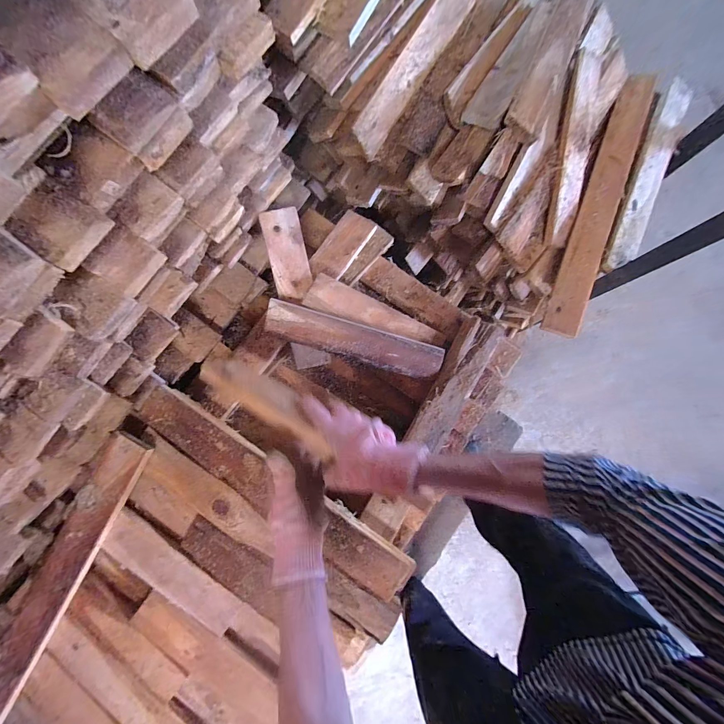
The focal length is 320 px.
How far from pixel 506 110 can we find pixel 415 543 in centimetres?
119.2

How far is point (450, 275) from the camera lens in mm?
837

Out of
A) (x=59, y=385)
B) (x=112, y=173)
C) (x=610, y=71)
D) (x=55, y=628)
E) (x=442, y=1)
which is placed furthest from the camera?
(x=610, y=71)

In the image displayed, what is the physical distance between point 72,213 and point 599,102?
0.96 meters

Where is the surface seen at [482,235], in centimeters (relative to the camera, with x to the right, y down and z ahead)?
(25.5, -26.8, 68.1)

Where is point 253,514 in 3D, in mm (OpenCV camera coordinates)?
(-177, 249, 523)

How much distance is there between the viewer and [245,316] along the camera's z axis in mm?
632

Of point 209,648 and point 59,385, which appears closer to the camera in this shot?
point 59,385

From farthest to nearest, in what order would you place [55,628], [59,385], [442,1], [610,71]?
[610,71]
[442,1]
[55,628]
[59,385]

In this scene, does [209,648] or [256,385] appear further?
[209,648]

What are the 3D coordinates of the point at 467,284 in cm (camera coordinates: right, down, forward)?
(29.6, -21.7, 90.1)

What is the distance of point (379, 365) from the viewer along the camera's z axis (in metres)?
0.57

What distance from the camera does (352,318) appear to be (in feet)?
1.86

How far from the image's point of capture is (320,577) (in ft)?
1.24

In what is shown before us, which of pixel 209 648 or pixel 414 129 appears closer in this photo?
pixel 209 648

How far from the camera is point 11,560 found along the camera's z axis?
497 millimetres

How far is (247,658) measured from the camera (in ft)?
1.70

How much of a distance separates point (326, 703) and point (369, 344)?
0.44 m

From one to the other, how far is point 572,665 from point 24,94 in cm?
79.8

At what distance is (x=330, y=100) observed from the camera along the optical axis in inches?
23.18

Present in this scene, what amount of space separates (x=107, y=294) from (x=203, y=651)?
55.2 centimetres

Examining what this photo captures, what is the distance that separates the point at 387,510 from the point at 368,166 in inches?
27.51

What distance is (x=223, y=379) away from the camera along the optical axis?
0.43 m
